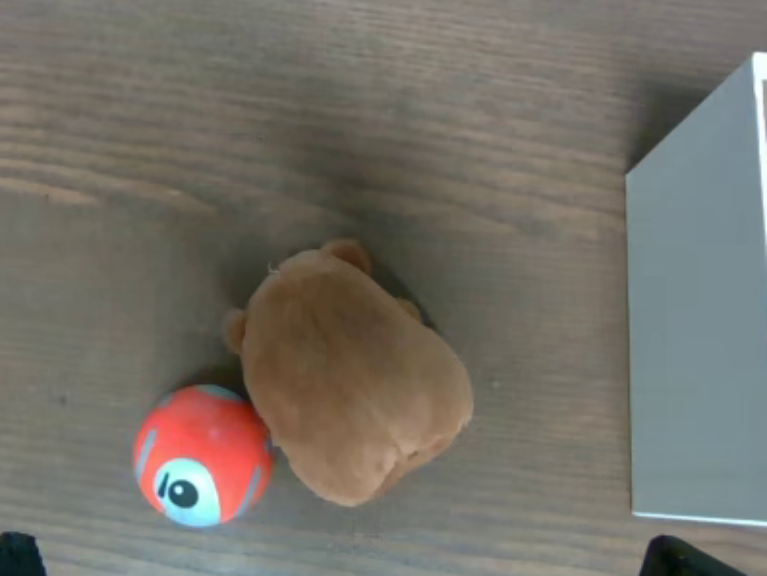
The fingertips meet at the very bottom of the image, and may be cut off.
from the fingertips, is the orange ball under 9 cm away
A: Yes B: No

B

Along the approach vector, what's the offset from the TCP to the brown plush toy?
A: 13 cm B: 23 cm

A

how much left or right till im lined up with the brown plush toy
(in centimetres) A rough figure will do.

right: 1 cm

